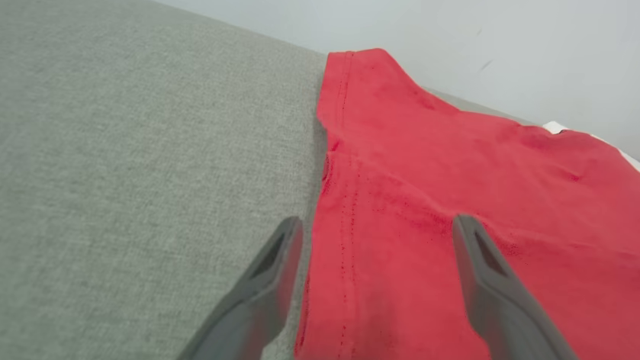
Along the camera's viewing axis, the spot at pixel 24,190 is 15.6 centimeters out.
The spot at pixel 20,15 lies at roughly 25.8 centimeters from the camera.
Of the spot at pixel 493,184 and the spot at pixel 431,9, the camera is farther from the spot at pixel 431,9.
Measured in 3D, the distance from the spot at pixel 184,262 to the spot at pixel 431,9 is 45.0 centimeters.
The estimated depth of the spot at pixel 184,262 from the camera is 14.7 centimeters.
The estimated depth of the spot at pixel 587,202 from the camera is 24.7 centimeters.
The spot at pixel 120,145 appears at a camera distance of 18.4 centimeters.
